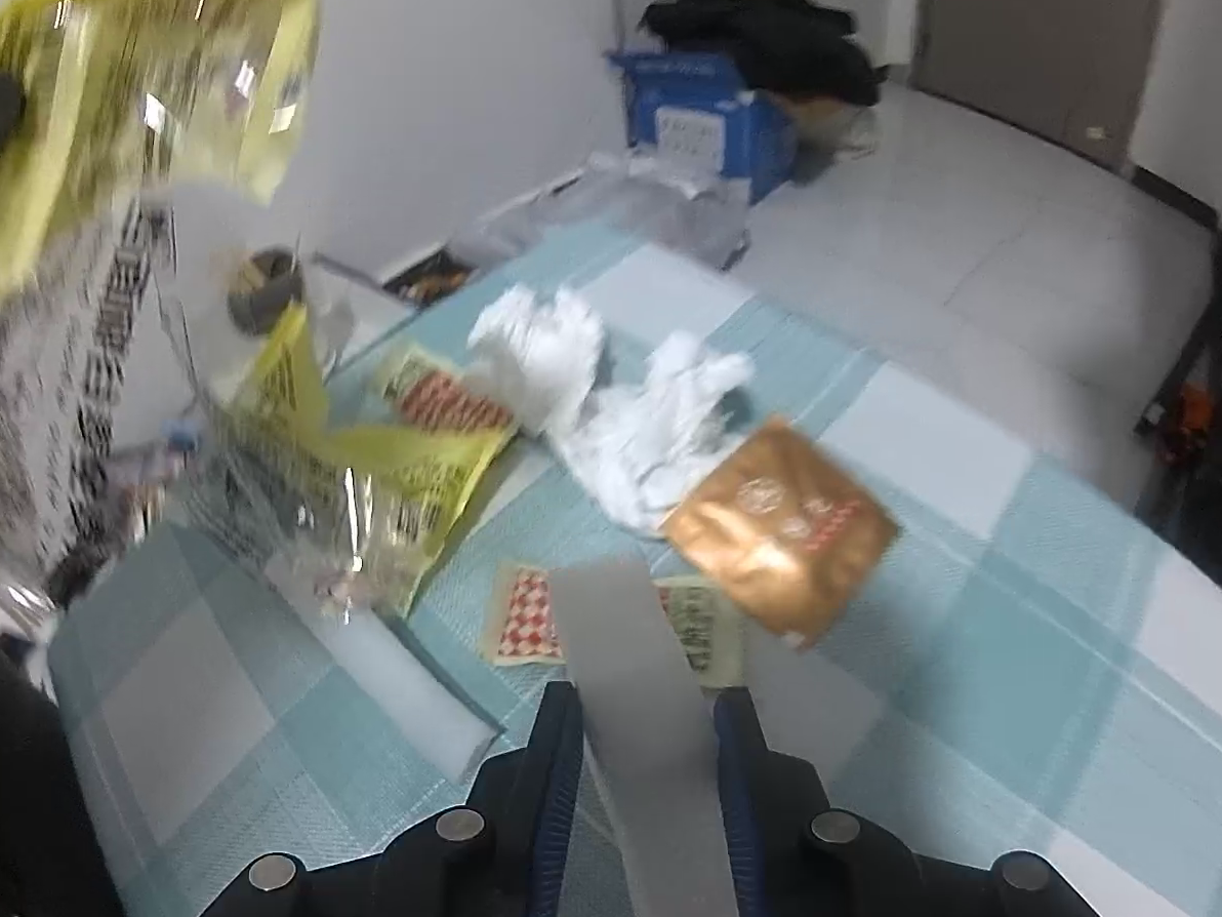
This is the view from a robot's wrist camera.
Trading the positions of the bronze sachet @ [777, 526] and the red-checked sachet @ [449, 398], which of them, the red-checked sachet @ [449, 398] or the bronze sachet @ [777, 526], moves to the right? the red-checked sachet
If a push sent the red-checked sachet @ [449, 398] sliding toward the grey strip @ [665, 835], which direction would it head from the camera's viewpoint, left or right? right
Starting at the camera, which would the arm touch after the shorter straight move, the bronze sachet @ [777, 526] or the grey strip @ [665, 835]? the grey strip
